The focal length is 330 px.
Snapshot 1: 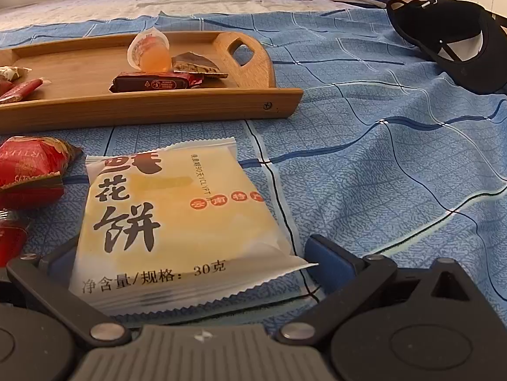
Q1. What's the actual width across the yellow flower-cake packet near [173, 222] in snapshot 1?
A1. 76 millimeters

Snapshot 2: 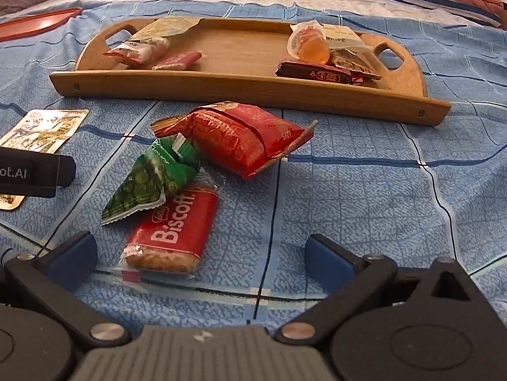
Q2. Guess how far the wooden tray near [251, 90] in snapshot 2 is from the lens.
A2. 264 millimeters

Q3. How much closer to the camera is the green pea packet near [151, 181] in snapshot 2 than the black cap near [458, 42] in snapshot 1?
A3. 337 millimeters

